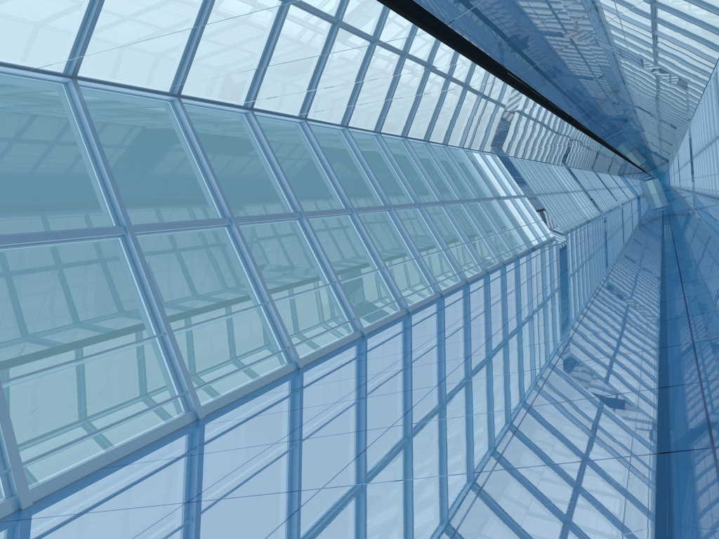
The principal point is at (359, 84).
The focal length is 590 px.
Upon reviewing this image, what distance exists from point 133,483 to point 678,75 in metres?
19.0

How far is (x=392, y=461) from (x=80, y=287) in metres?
55.0

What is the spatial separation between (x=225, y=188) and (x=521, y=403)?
43.8m

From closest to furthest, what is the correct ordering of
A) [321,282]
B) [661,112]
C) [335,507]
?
1. [335,507]
2. [661,112]
3. [321,282]

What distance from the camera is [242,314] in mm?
42631

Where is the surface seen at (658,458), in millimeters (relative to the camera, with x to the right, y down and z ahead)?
(1302, 1632, 2591)

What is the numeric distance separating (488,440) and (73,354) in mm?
56036

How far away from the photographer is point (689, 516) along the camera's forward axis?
6.84ft

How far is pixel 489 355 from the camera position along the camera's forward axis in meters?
5.67

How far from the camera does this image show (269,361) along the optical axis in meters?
40.8

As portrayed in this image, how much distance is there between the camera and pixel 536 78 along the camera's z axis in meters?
11.5

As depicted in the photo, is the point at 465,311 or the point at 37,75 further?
the point at 465,311

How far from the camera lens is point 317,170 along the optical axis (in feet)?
131

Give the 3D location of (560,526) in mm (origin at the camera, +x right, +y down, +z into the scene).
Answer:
(762, 1673, 2251)

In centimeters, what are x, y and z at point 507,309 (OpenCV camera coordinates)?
(209, 320, 842)

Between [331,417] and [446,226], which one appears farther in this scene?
[446,226]

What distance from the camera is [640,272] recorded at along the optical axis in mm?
8599

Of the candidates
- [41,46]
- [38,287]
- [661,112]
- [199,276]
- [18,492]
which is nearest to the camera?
[18,492]

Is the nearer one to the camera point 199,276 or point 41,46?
point 41,46

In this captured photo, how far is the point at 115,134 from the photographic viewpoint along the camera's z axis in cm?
5277

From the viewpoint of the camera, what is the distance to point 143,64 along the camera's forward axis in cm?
774

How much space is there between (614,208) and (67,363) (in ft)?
190

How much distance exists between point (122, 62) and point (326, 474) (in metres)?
5.59
